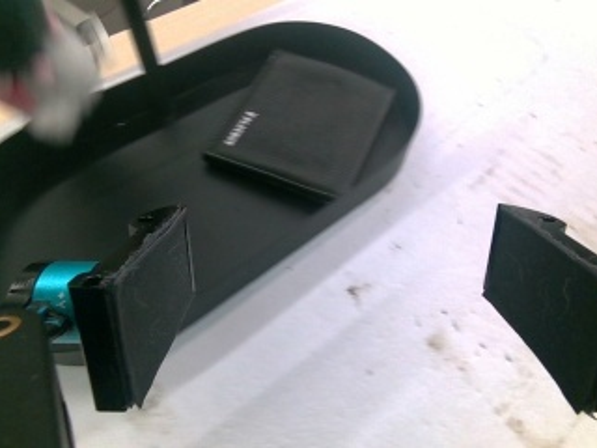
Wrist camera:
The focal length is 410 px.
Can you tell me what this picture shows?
A robot gripper's two black jaws are open over a scuffed white surface, next to a black tray with a dark wallet-like item in it.
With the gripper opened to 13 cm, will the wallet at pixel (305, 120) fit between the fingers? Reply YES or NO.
YES.
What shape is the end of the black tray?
The end of the tray is rounded.
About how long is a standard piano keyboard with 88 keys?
About 1.2 metres
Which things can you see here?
Black tray, dark wallet-like item, gripper jaws, white surface
